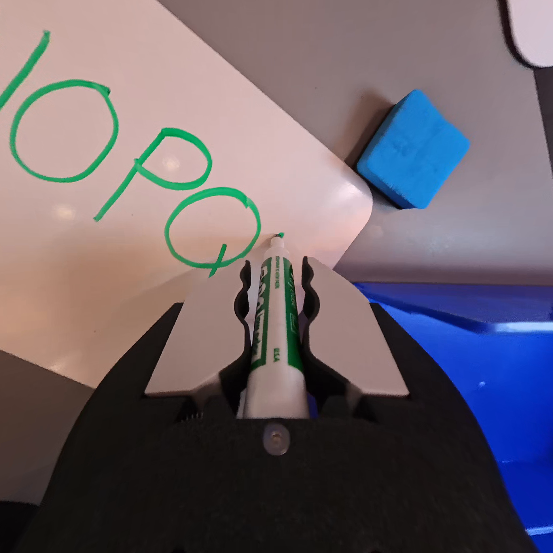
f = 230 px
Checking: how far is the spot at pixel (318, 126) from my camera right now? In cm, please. 14.7 centimeters.
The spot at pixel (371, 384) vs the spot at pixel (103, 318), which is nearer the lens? The spot at pixel (371, 384).
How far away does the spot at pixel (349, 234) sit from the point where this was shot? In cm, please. 16.4 centimeters.
